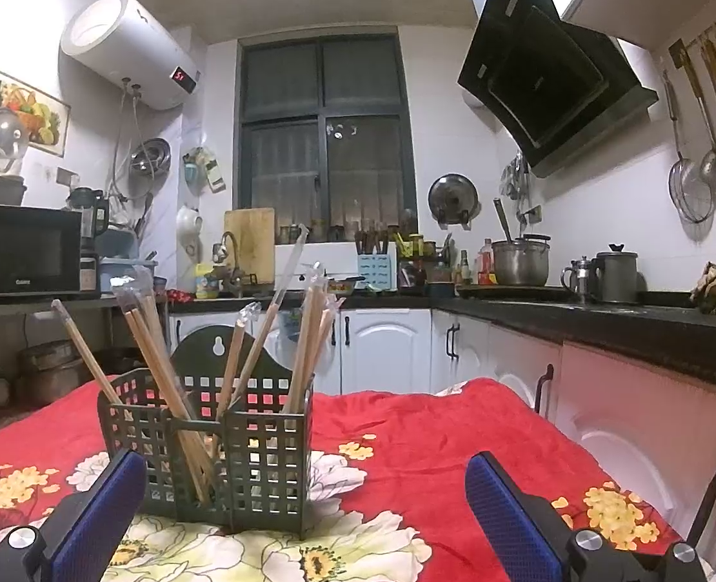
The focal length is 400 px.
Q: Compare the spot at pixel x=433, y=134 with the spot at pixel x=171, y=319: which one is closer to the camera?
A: spot at pixel x=171, y=319
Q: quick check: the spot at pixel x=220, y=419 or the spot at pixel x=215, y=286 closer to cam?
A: spot at pixel x=220, y=419
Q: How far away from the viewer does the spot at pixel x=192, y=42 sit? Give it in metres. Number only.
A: 2.16
